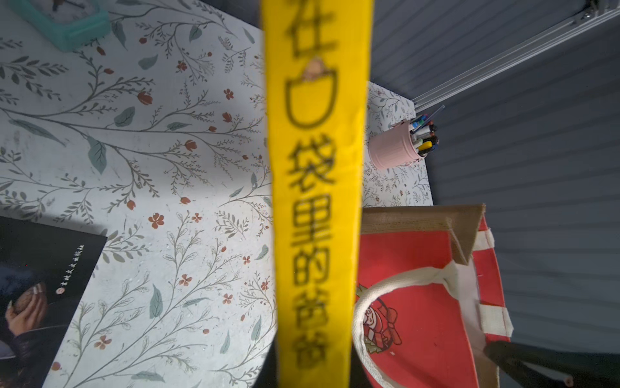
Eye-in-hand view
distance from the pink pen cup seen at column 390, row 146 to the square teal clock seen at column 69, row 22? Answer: Somewhere around 55.0cm.
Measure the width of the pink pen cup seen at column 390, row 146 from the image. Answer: Roughly 10.9cm.
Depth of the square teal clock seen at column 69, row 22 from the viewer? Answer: 22.7cm, roughly.
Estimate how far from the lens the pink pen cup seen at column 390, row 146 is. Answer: It's roughly 53.6cm from the lens.
